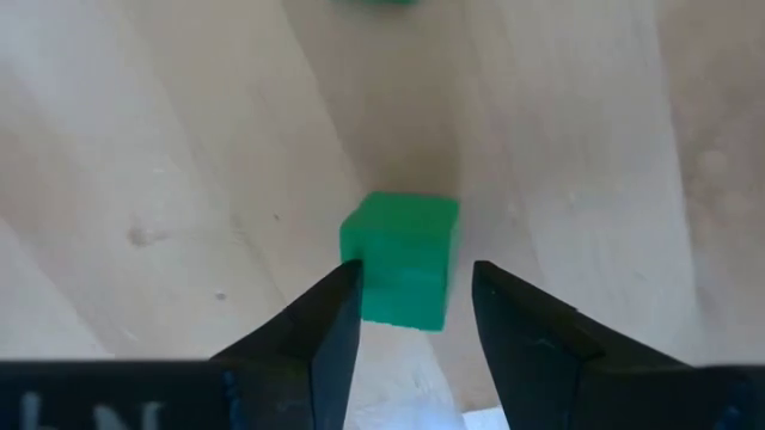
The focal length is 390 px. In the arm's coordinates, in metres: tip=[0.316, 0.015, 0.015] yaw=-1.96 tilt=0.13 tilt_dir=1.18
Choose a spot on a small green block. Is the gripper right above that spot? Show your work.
Small green block: pixel (399, 256)
Where the gripper would land: (418, 277)
Offset right in the image ~ -0.005 m
Offset up in the image ~ 0.007 m
Image right, in the arm's axes = (cos(yaw), sin(yaw)) = (cos(-1.96), sin(-1.96)) = (-0.379, -0.925)
Image up, in the arm's axes = (-sin(yaw), cos(yaw)) = (0.925, -0.379)
Move = offset right * image right + offset up * image up = -0.005 * (-0.379, -0.925) + 0.007 * (0.925, -0.379) = (0.008, 0.002) m
Goal = tip + move = (0.316, 0.015) + (0.008, 0.002) = (0.324, 0.017) m
Length of the move = sqrt(0.008**2 + 0.002**2) = 0.008 m
Lined up (within 0.02 m)? 0.008 < 0.02, so yes
